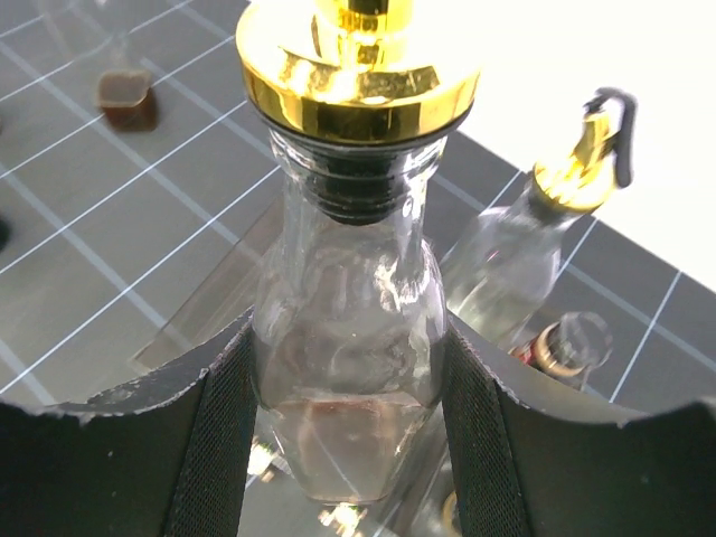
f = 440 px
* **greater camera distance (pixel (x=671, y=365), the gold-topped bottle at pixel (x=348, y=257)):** Pixel (x=671, y=365).
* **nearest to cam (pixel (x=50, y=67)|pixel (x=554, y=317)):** Pixel (x=554, y=317).
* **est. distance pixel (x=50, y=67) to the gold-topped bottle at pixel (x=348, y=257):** 65.2 cm.
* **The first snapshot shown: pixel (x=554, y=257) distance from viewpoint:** 24.2 cm.
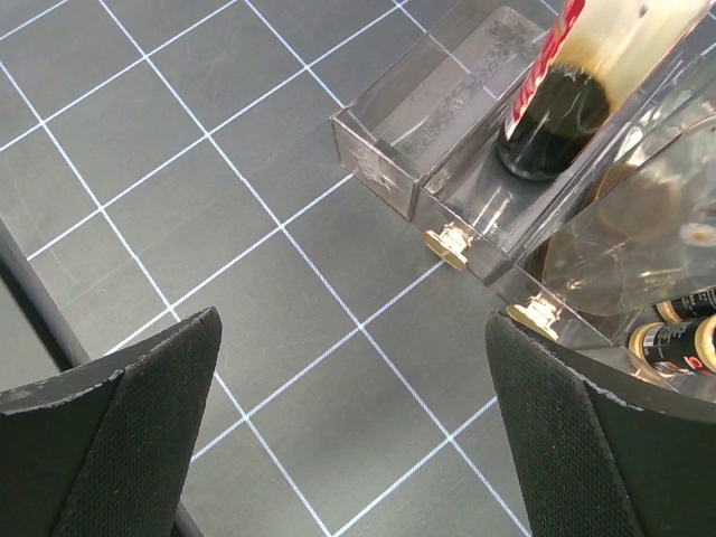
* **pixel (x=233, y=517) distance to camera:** 30.7 cm.
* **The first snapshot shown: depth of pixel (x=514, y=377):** 8.9 cm.
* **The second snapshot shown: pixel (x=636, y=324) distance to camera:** 33.2 cm.
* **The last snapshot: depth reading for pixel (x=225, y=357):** 33.4 cm.
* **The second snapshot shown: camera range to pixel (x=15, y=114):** 38.8 cm.
